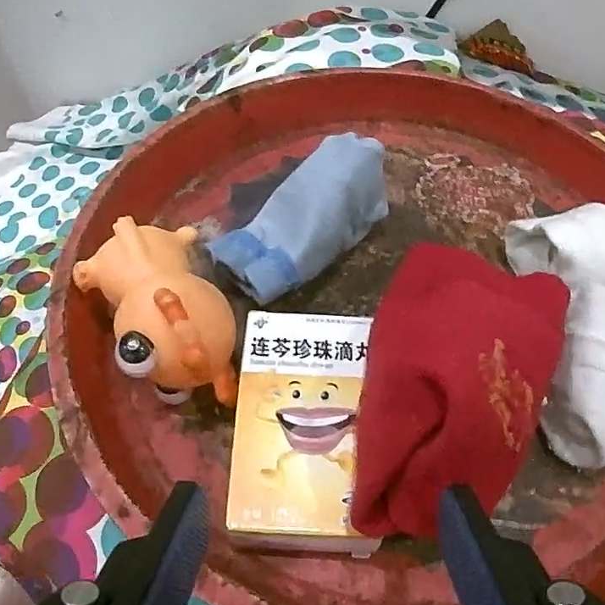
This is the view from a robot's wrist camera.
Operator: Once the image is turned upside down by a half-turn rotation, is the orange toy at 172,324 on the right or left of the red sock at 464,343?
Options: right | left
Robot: right
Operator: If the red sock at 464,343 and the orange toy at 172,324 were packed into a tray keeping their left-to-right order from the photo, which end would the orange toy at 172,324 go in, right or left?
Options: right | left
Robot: left
